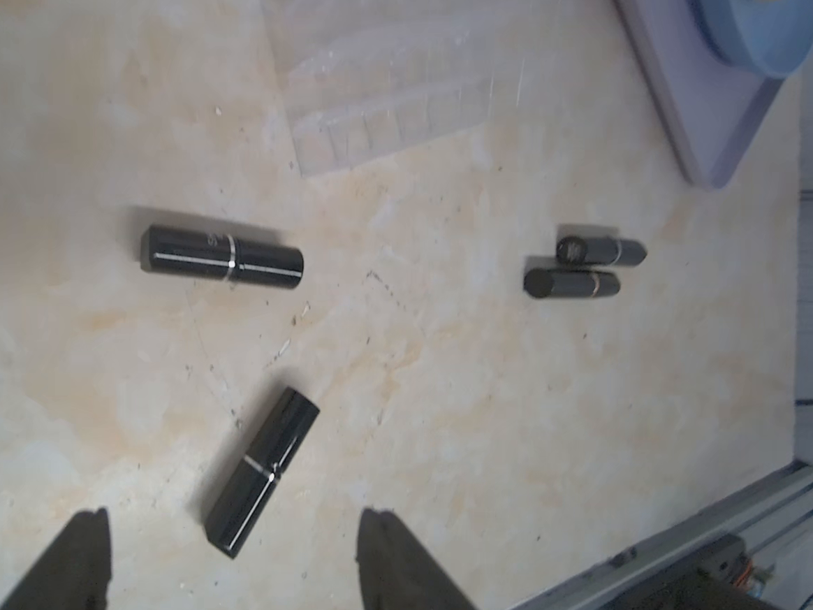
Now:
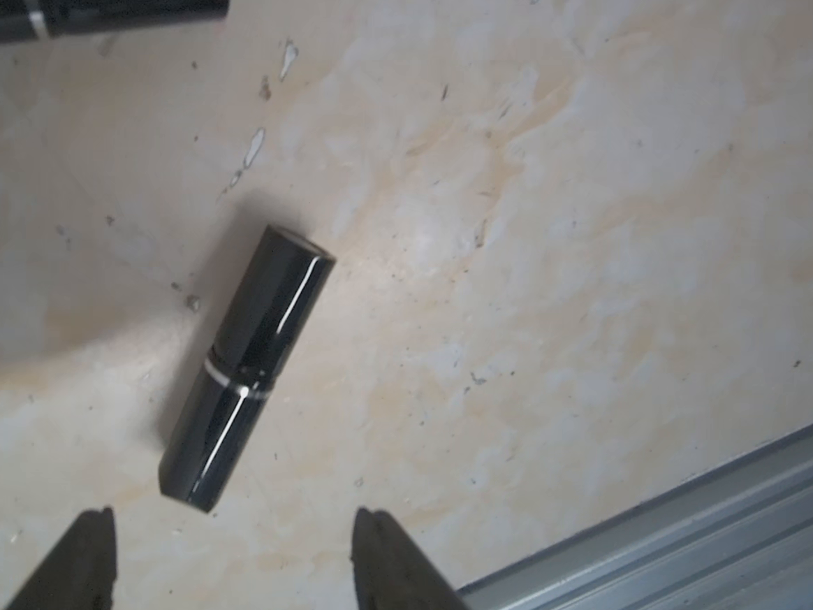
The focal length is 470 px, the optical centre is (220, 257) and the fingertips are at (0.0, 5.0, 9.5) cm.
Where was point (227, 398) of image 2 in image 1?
[259, 479]
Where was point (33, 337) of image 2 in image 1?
[154, 425]
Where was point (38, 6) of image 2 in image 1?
[231, 269]
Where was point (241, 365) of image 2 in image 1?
[267, 461]
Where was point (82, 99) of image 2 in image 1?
[216, 306]
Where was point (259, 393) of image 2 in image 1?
[275, 480]
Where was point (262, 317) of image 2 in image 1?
[281, 434]
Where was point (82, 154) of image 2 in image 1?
[209, 332]
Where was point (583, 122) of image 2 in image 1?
[425, 368]
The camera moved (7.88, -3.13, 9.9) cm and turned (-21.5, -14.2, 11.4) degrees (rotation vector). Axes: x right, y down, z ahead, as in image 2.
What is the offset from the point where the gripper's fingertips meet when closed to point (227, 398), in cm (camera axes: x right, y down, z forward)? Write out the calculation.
Same point in image 1: (259, 479)
Lens distortion: small
Without the rotation = (259, 479) rotated by (21.5, 14.2, -11.4) degrees = (398, 272)
Parallax in x = 398 − 227 = 171 px
Pixels from centre = 398 − 220 = 178 px
Depth = (focal length × move right − pixels from centre × move ahead) ÷ parallax = (470 × 7.88 − 178 × 9.9) ÷ 171 = (3703.6 − 1762.2) ÷ 171 = 1941.4 ÷ 171 = 11.4 cm
Right of the camera ≈ 0.2 cm
Down from the camera ≈ 3.2 cm
Offset = (right, down, depth) − fingertips = (0.2, 3.2, 11.4) − (0.0, 5.0, 9.5) = (0.2, -1.8, 1.9) cm
Would the fingertips close on that exact spot? no
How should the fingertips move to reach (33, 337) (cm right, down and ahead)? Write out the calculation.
Same point in image 1: (154, 425)
Lens distortion: small
Without the rotation = (154, 425) rotated by (21.5, 14.2, -11.4) degrees = (288, 240)
Parallax in x = 288 − 33 = 255 px
Pixels from centre = 288 − 220 = 68 px
Depth = (focal length × move right − pixels from centre × move ahead) ÷ parallax = (470 × 7.88 − 68 × 9.9) ÷ 255 = (3703.6 − 673.2) ÷ 255 = 3030.4 ÷ 255 = 11.9 cm
Right of the camera = (x − centre x) × depth ÷ focal length = (33 − 220) × 11.9 ÷ 470 = -4.7 cm
Down from the camera = (y − centre y) × depth ÷ focal length = (337 − 257) × 11.9 ÷ 470 = 2.0 cm
Offset = (right, down, depth) − fingertips = (-4.7, 2.0, 11.9) − (0.0, 5.0, 9.5) = (-4.7, -3.0, 2.4) cm
Would the fingertips close on that exact spot? no
